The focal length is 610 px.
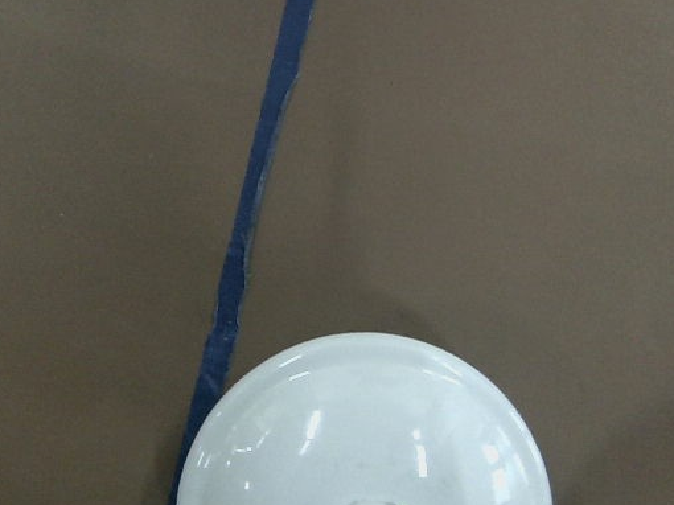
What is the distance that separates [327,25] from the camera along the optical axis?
0.697 ft

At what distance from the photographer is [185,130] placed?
210 mm

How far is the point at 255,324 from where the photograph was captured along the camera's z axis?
207mm

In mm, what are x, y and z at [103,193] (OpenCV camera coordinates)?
(-80, -20, 209)

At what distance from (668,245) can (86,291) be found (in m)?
0.197

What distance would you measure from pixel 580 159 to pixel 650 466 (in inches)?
4.13

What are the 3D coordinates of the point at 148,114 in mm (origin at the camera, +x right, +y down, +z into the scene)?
(-65, -48, 211)

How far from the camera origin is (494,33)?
0.213m

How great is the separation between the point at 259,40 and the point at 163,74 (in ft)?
0.116

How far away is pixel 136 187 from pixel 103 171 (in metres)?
0.013

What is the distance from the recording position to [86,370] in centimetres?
20.5

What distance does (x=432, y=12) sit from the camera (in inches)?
8.39

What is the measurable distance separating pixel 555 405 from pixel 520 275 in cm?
4.5

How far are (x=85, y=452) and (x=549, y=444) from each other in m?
0.155

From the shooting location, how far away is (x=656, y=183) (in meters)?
0.210

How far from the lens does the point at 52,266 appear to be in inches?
8.16

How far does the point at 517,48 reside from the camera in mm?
213

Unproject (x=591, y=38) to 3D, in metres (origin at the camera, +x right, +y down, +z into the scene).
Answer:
(0.088, -0.074, 0.213)
